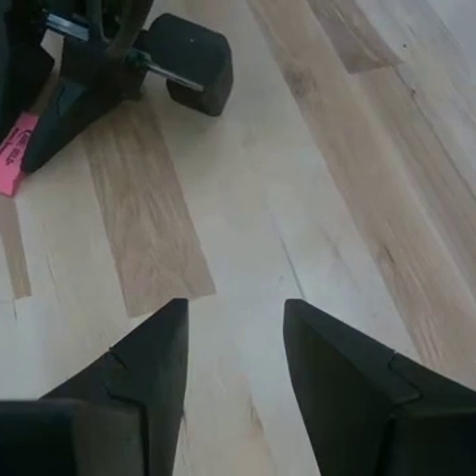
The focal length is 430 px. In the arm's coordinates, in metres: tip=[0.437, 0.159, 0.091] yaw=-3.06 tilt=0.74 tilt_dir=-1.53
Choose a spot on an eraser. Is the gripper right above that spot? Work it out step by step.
Eraser: pixel (11, 156)
Spot straight below the gripper: (209, 360)
Error right in the image ≈ -0.111 m
Error up in the image ≈ 0.107 m
Image right, in the arm's axes = (cos(yaw), sin(yaw)) = (cos(-3.06), sin(-3.06)) = (-0.997, -0.082)
Image up, in the arm's axes = (-sin(yaw), cos(yaw)) = (0.082, -0.997)
Move = error right * image right + error up * image up = -0.111 * (-0.997, -0.082) + 0.107 * (0.082, -0.997) = (0.119, -0.098) m
New position = tip + move = (0.437, 0.159) + (0.119, -0.098) = (0.556, 0.061) m
Length of the move = sqrt(0.119^2 + (-0.098)^2) = 0.154 m
Lined up (within 0.02 m)? 0.154 >= 0.02, so no
